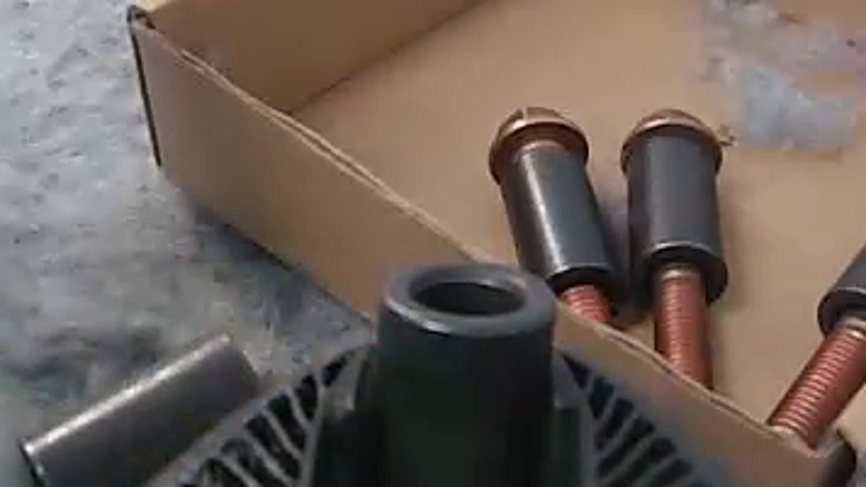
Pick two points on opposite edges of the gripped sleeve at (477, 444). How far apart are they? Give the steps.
Real span ≈ 2.0 cm
Edge pixels: (354, 446), (553, 444)
Span in the image = √((553 - 354)² + (446 - 444)²) = 199 px
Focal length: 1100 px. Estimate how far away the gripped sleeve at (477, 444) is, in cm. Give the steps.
Distance = focal length · real span / span in the image = 1100 · 2.0 / 199 = 11.1 cm
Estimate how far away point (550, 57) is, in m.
0.278
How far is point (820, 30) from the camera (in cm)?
28.9
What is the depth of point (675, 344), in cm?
19.5
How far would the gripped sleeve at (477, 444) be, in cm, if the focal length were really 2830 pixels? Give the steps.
Distance = focal length · real span / span in the image = 2830 · 2.0 / 199 = 28.4 cm
